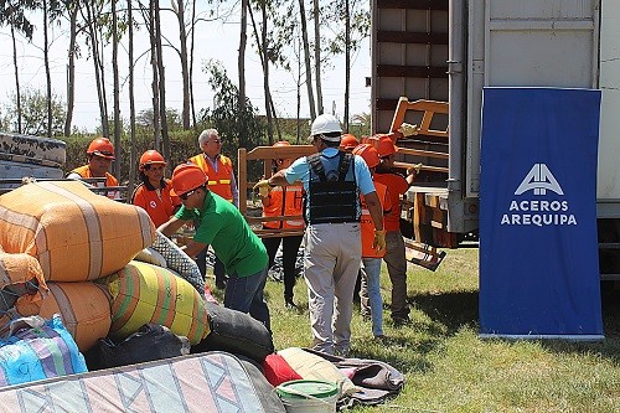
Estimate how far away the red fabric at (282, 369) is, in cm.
551.6
